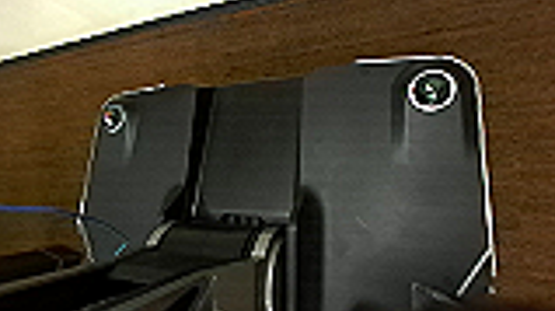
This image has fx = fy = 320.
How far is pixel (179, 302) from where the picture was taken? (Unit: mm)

118 mm

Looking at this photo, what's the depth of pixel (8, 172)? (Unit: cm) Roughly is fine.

110 cm

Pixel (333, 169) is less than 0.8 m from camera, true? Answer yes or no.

yes

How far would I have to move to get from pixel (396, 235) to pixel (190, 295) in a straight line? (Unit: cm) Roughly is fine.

33 cm

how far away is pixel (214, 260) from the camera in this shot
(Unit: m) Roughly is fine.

0.35 m

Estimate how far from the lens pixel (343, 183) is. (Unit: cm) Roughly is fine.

42 cm

